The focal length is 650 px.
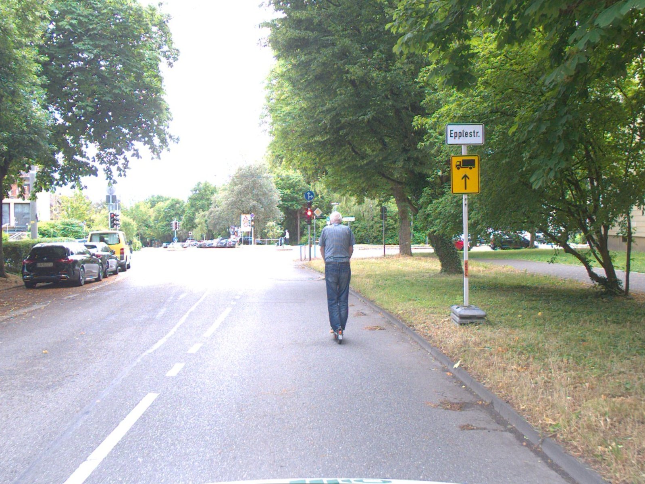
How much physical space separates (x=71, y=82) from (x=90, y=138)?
2.32 metres

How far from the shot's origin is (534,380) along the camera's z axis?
620 centimetres

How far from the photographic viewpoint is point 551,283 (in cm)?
1699

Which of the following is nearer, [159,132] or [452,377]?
[452,377]

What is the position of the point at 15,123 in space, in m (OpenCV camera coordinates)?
(-6.15, -2.26, 12.88)

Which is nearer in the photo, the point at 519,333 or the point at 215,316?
the point at 519,333

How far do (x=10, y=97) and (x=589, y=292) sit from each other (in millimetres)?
12411

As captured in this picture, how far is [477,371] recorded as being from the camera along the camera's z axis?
7157mm

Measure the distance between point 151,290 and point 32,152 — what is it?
19.5 ft

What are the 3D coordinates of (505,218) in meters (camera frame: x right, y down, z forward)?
(3.47, -0.43, 12.43)

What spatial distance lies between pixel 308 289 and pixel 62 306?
7.52m

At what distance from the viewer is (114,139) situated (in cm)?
1924

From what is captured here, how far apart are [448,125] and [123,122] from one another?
1620 cm

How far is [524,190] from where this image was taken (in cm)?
1290

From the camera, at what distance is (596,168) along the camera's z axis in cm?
1366

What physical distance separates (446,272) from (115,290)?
1018 centimetres

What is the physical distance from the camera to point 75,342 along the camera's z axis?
9480mm

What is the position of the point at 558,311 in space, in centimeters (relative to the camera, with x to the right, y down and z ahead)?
(400, 113, 1116)

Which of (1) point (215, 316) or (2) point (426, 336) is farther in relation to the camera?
(1) point (215, 316)

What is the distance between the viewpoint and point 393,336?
10.5 meters

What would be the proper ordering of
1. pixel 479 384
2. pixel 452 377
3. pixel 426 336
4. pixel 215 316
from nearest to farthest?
pixel 479 384 → pixel 452 377 → pixel 426 336 → pixel 215 316

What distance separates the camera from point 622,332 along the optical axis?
8.54 metres

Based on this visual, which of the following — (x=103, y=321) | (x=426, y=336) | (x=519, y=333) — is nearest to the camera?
(x=519, y=333)
